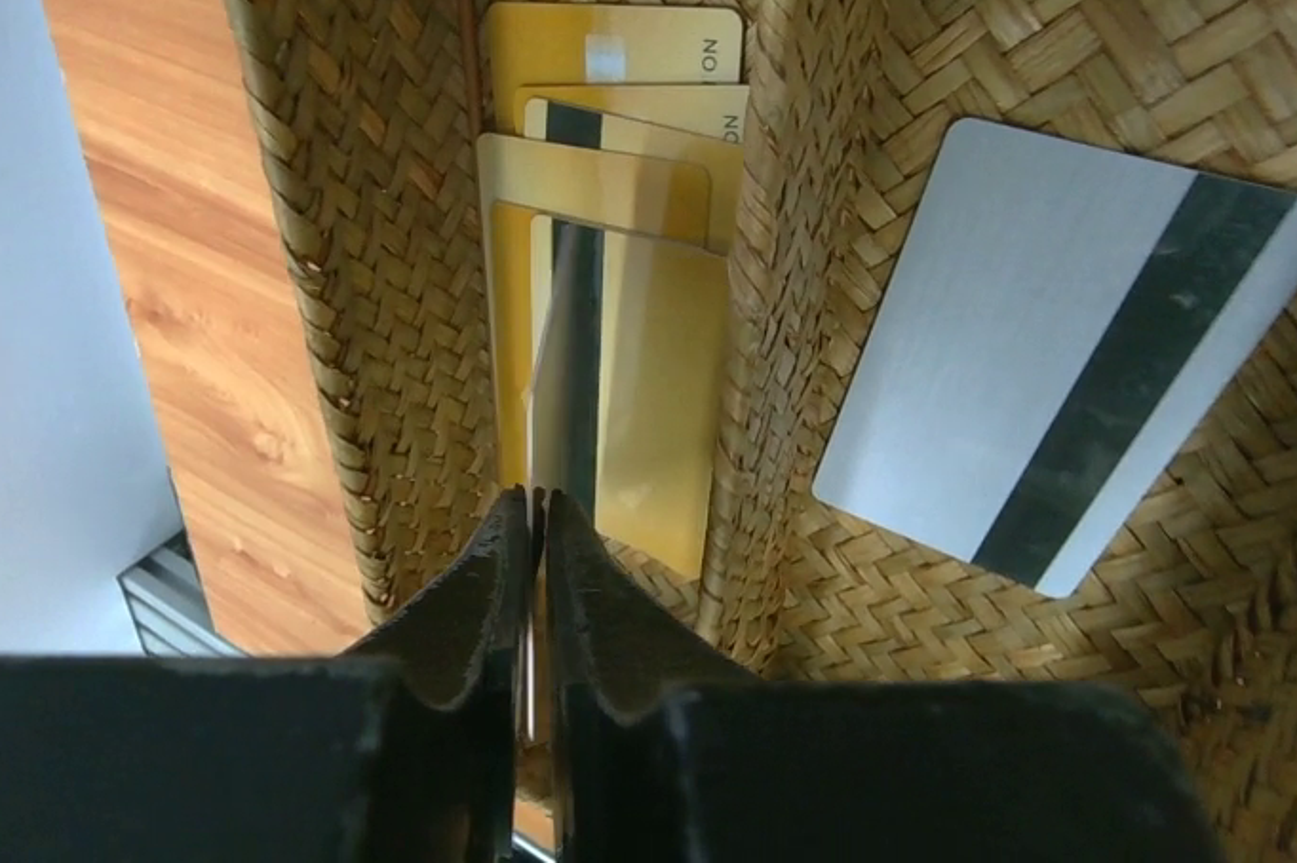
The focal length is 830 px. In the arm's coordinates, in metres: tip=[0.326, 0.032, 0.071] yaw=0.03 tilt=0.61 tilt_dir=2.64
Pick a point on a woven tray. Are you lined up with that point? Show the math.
Woven tray: pixel (1155, 54)
Spot straight below the gripper: (656, 385)
Error right in the picture ≈ 0.068 m
Error up in the picture ≈ 0.077 m
Picture right, in the arm's axes = (cos(yaw), sin(yaw)) = (cos(0.03), sin(0.03)) = (1.000, 0.030)
Picture up, in the arm's axes = (-sin(yaw), cos(yaw)) = (-0.030, 1.000)
Move = error right · picture right + error up · picture up = 0.068 · (1.000, 0.030) + 0.077 · (-0.030, 1.000) = (0.066, 0.079) m
Goal = tip + move = (0.326, 0.032) + (0.066, 0.079) = (0.392, 0.111) m
Length of the move = √(0.066² + 0.079²) = 0.103 m
Lined up (within 0.02 m)? 0.103 ≥ 0.02, so no
